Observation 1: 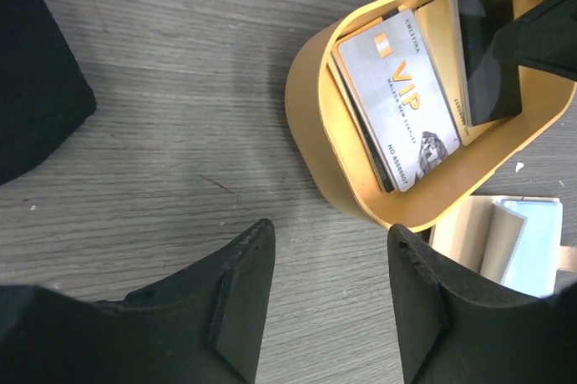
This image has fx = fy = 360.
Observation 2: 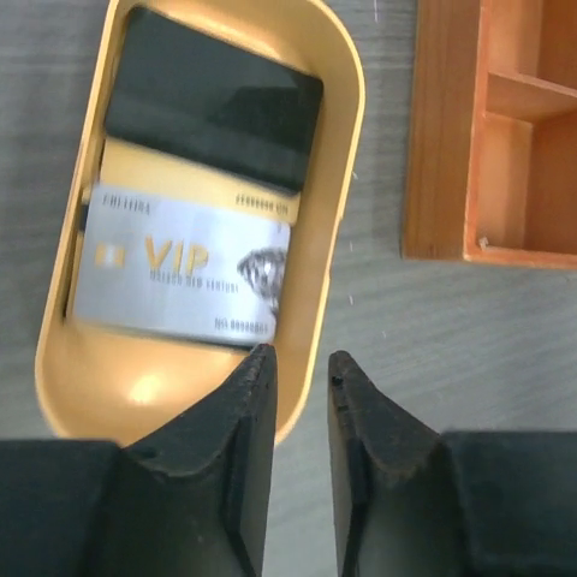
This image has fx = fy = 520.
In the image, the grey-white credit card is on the left.
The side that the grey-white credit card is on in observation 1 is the right.
